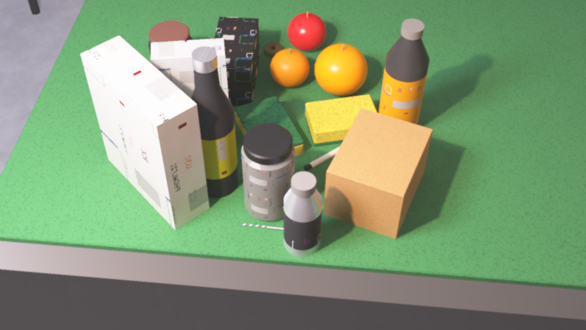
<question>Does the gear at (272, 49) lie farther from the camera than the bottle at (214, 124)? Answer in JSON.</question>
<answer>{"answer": true}</answer>
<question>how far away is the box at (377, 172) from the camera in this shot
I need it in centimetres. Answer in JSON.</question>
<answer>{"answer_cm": 92.6}</answer>
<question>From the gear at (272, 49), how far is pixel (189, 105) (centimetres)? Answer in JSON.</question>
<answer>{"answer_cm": 39.4}</answer>
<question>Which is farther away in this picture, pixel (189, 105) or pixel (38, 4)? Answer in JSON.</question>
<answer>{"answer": "pixel (38, 4)"}</answer>
